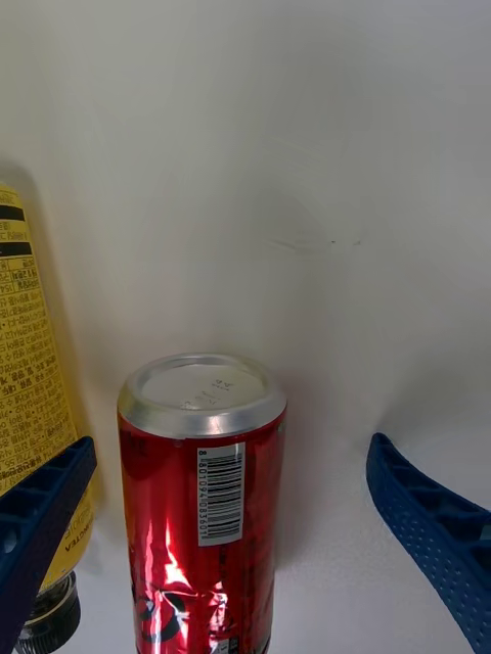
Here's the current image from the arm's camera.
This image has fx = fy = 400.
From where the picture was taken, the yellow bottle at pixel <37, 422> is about 15.5 cm away.
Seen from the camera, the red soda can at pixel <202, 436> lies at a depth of 10.3 cm.
